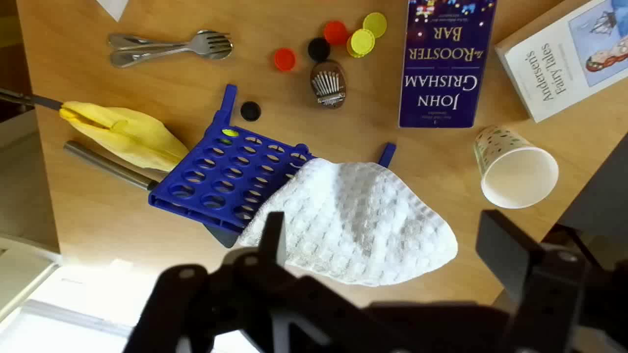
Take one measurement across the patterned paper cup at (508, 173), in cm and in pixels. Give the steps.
Actual span ≈ 9.2 cm
Edge pixels: (491, 202), (527, 141)
Span in the image = √((527 - 491)² + (202 - 141)²) = 71 px
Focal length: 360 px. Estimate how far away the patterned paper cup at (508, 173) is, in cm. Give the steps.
Distance = focal length × actual span / span in the image = 360 × 9.2 / 71 = 46.6 cm
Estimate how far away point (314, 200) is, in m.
0.421
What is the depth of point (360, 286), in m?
0.760
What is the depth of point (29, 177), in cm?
104.3
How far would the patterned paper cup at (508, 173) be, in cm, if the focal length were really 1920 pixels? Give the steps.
Distance = focal length × actual span / span in the image = 1920 × 9.2 / 71 = 248.8 cm
